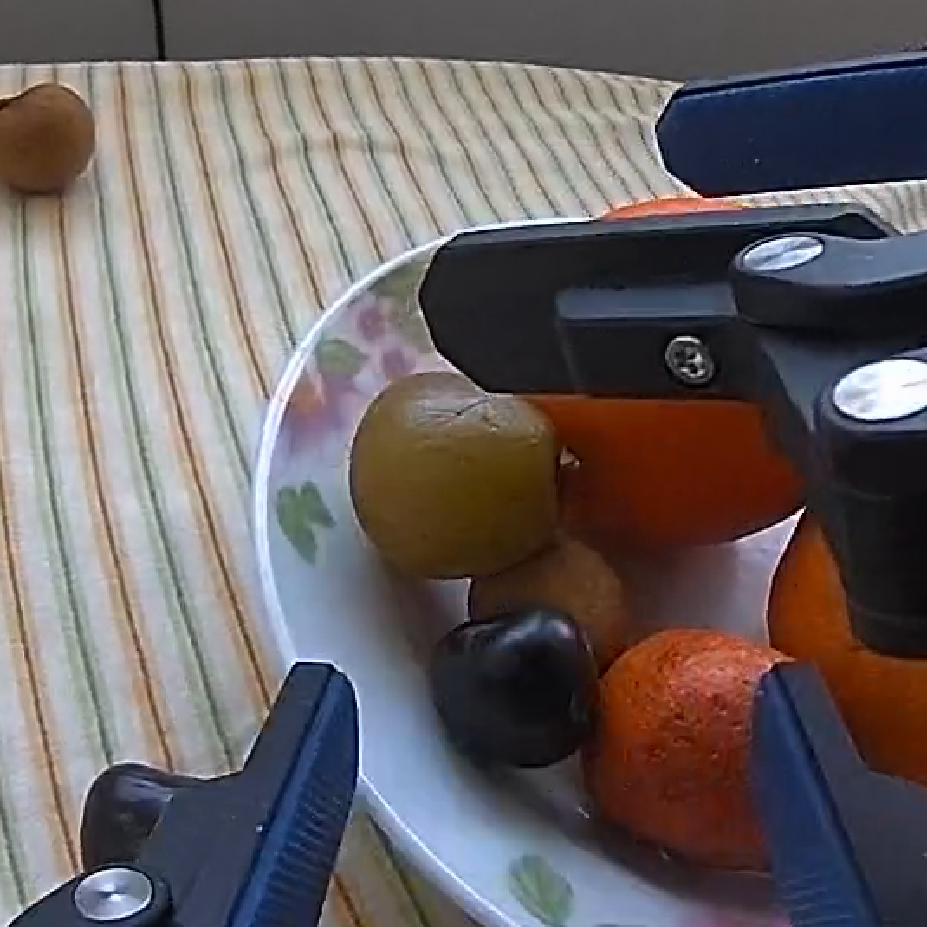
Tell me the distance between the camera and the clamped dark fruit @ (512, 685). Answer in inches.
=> Estimated at 5.6 inches.
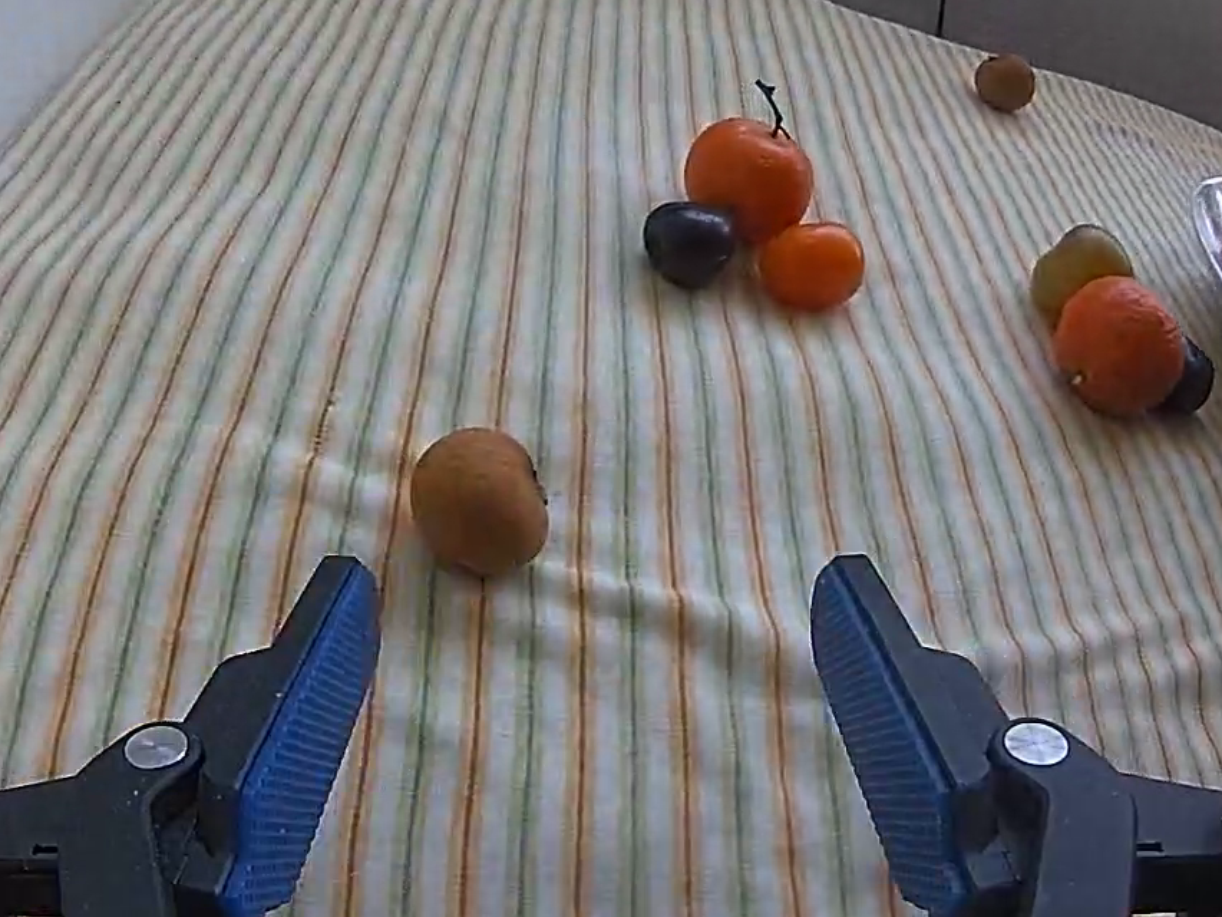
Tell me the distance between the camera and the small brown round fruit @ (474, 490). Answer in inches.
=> Estimated at 5.9 inches.
